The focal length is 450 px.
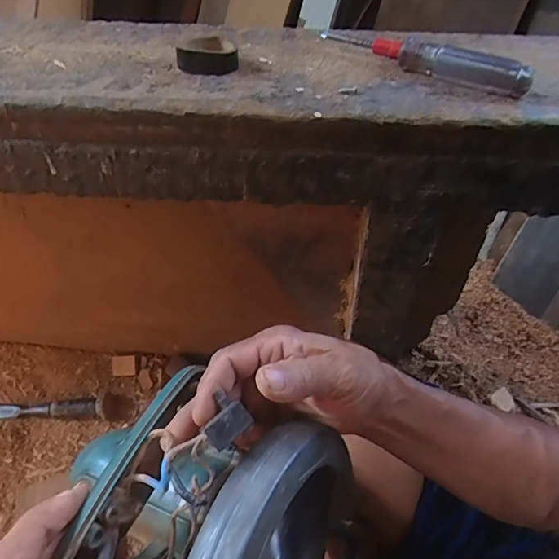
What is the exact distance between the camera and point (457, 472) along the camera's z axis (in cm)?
36.7

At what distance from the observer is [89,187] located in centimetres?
38.9

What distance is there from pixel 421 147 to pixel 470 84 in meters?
0.069

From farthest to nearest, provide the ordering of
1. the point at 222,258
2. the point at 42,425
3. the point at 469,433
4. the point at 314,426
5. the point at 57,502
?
the point at 42,425 > the point at 222,258 > the point at 469,433 > the point at 314,426 > the point at 57,502

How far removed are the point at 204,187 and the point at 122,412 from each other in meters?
0.578

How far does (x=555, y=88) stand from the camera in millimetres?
399

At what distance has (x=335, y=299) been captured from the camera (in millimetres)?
541

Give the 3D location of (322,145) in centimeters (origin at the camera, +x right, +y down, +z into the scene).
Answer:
(3.4, -10.6, 36.1)

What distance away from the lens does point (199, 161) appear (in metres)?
0.372

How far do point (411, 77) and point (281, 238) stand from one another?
19.8 centimetres

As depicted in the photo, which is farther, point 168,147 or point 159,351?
point 159,351

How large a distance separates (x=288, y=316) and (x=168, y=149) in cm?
40.9

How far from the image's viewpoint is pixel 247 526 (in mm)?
241

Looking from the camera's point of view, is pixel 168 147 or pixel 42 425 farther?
pixel 42 425

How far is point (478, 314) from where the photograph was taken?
86.6 centimetres

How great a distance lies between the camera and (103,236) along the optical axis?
63.8 centimetres

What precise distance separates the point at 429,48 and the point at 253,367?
29.5 centimetres

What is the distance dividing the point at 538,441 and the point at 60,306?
0.681 m

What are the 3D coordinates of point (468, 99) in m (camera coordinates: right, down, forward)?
(0.151, -0.143, 0.366)

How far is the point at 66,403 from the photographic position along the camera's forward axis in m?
0.789

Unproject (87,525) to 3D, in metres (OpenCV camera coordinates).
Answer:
(-0.109, 0.139, 0.254)

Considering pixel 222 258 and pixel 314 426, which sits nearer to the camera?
pixel 314 426

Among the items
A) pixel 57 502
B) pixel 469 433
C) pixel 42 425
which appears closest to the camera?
pixel 57 502
